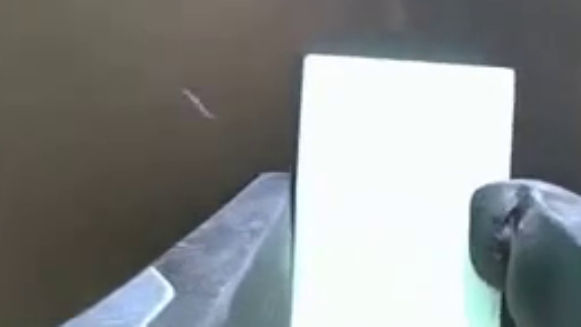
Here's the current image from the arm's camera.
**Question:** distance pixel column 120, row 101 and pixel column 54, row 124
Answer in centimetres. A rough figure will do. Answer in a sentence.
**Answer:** In the real scene, pixel column 120, row 101 and pixel column 54, row 124 are separated by 1 cm, point to point.

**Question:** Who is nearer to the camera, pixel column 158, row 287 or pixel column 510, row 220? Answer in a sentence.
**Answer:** Of pixel column 158, row 287 and pixel column 510, row 220, the shallower in depth is pixel column 158, row 287.

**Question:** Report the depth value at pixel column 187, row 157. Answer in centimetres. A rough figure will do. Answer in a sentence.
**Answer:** From the lens, pixel column 187, row 157 is about 11 cm away.

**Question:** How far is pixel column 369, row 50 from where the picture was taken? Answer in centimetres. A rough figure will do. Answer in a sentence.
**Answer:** From where the picture was taken, pixel column 369, row 50 is about 11 cm away.

